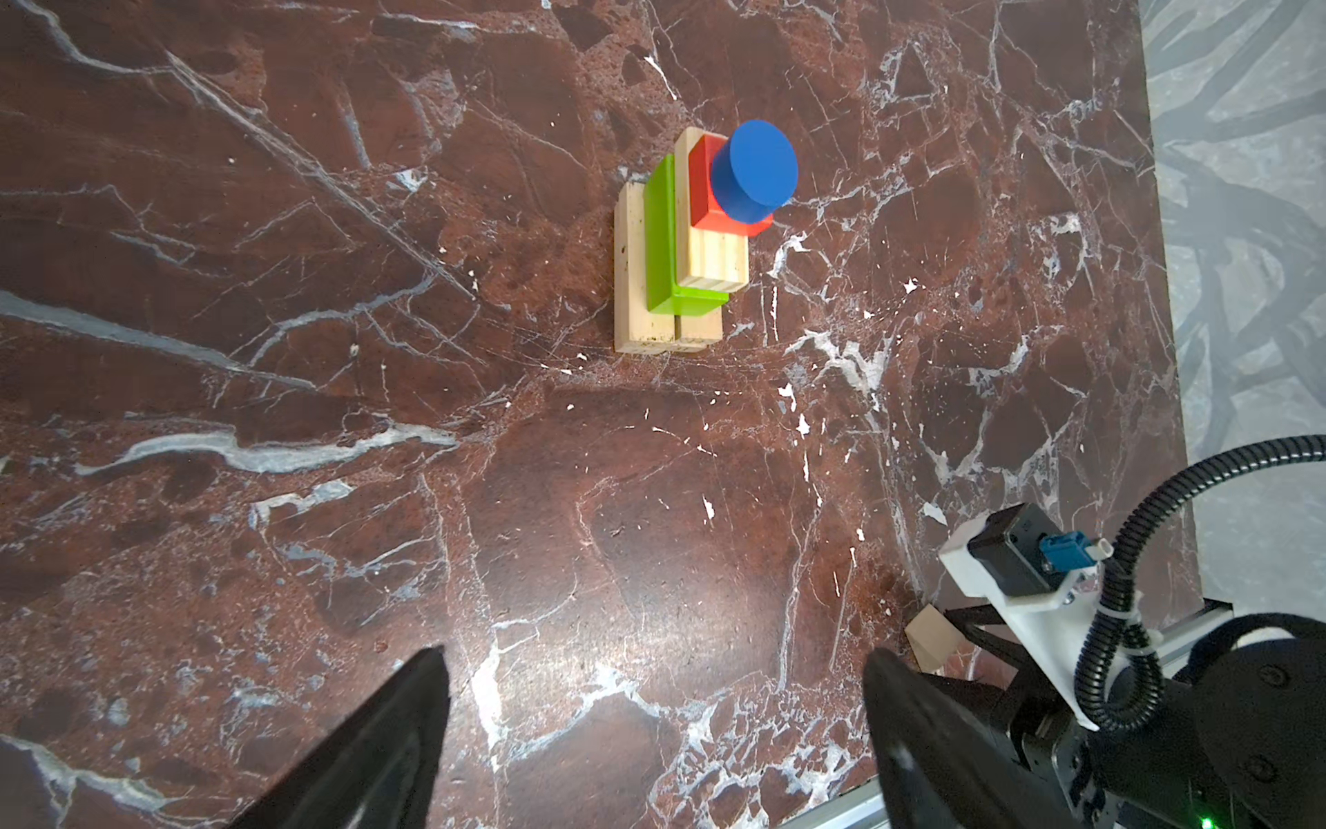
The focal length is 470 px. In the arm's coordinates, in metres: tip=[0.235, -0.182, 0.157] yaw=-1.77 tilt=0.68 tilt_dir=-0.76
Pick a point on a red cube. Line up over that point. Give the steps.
Red cube: pixel (703, 193)
Where the gripper would land: (533, 552)
Error right in the image ≈ 0.047 m
Error up in the image ≈ 0.140 m
Image right, in the arm's axes = (cos(yaw), sin(yaw)) = (cos(-1.77), sin(-1.77)) = (-0.198, -0.980)
Image up, in the arm's axes = (-sin(yaw), cos(yaw)) = (0.980, -0.198)
Move = error right × image right + error up × image up = 0.047 × (-0.198, -0.980) + 0.140 × (0.980, -0.198) = (0.128, -0.074) m
New position = tip + move = (0.235, -0.182) + (0.128, -0.074) = (0.363, -0.256) m
Length of the move = √(0.128² + (-0.074)²) = 0.148 m
Already lined up (within 0.02 m)? 0.148 ≥ 0.02, so no
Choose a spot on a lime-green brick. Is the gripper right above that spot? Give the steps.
Lime-green brick: pixel (664, 245)
Where the gripper would land: (533, 552)
Error right in the image ≈ 0.045 m
Error up in the image ≈ 0.134 m
Image right, in the arm's axes = (cos(yaw), sin(yaw)) = (cos(-1.77), sin(-1.77)) = (-0.198, -0.980)
Image up, in the arm's axes = (-sin(yaw), cos(yaw)) = (0.980, -0.198)
Move = error right × image right + error up × image up = 0.045 × (-0.198, -0.980) + 0.134 × (0.980, -0.198) = (0.122, -0.071) m
New position = tip + move = (0.235, -0.182) + (0.122, -0.071) = (0.357, -0.253) m
Length of the move = √(0.122² + (-0.071)²) = 0.141 m
Lined up (within 0.02 m)? 0.141 ≥ 0.02, so no
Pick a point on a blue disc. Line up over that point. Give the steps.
Blue disc: pixel (755, 171)
Where the gripper would land: (533, 552)
Error right in the image ≈ 0.058 m
Error up in the image ≈ 0.140 m
Image right, in the arm's axes = (cos(yaw), sin(yaw)) = (cos(-1.77), sin(-1.77)) = (-0.198, -0.980)
Image up, in the arm's axes = (-sin(yaw), cos(yaw)) = (0.980, -0.198)
Move = error right × image right + error up × image up = 0.058 × (-0.198, -0.980) + 0.140 × (0.980, -0.198) = (0.126, -0.085) m
New position = tip + move = (0.235, -0.182) + (0.126, -0.085) = (0.361, -0.267) m
Length of the move = √(0.126² + (-0.085)²) = 0.152 m
Already lined up (within 0.02 m)? 0.152 ≥ 0.02, so no
